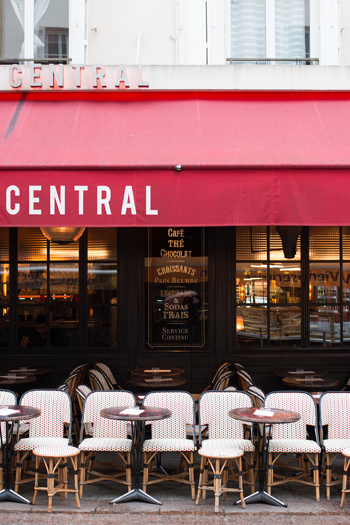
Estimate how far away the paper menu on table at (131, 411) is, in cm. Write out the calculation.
Opposite edges: (119, 413), (144, 410)
Actual size ≈ 25.8 cm
Apparent size = √((144 − 119)² + (413 − 410)²) = 25 px
Focal length ≈ 570 px
Depth = focal length × actual size / apparent size = 570 × 25.8 / 25 = 588.2 cm
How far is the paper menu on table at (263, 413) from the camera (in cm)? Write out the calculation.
Opposite edges: (254, 411), (274, 413)
Actual size ≈ 20.3 cm
Apparent size = √((274 − 254)² + (413 − 411)²) = 20 px
Depth = focal length × actual size / apparent size = 570 × 20.3 / 20 = 578.5 cm
